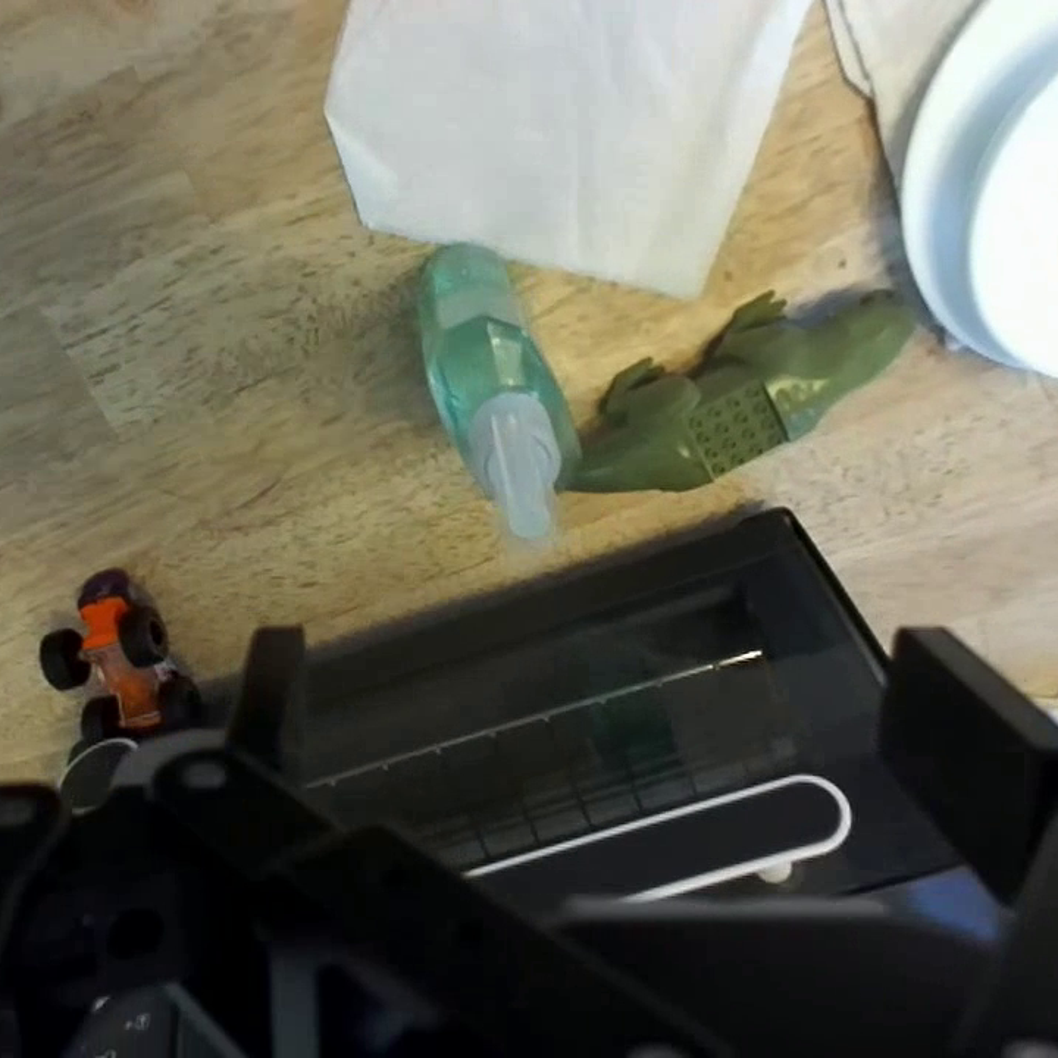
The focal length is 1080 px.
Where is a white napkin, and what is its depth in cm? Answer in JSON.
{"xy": [548, 122], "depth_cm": 41.4}
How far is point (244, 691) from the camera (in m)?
0.136
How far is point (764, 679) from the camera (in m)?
0.414
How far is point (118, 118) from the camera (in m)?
0.408
